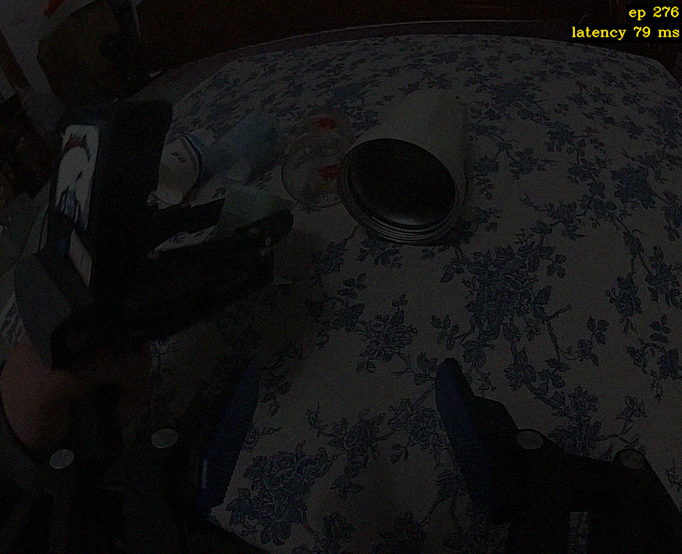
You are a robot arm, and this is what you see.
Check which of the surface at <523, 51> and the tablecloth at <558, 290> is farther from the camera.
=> the surface at <523, 51>
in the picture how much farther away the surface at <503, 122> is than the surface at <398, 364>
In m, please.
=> 0.134m
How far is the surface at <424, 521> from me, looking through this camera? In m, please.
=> 0.162m
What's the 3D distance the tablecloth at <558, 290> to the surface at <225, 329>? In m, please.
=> 0.248m
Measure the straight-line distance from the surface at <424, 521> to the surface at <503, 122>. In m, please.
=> 0.386m
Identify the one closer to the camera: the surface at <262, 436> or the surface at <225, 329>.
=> the surface at <262, 436>
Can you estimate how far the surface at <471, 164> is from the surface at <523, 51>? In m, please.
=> 0.368m
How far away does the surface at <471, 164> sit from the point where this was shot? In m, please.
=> 0.325m
